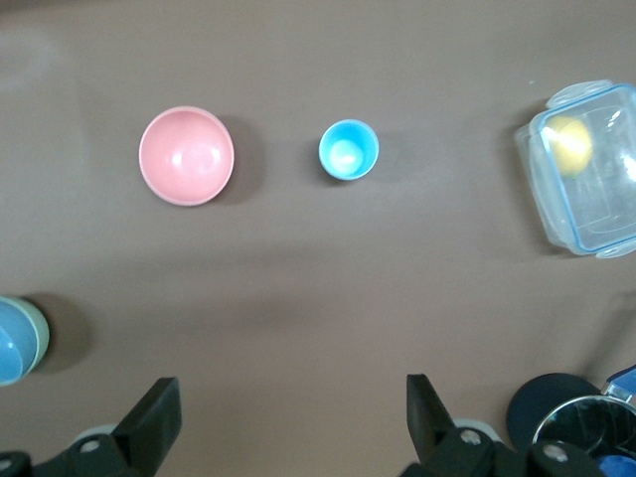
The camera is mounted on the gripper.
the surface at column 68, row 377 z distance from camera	62.8 centimeters
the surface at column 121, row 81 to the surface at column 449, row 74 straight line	49.4 centimeters
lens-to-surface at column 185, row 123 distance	55.6 centimeters
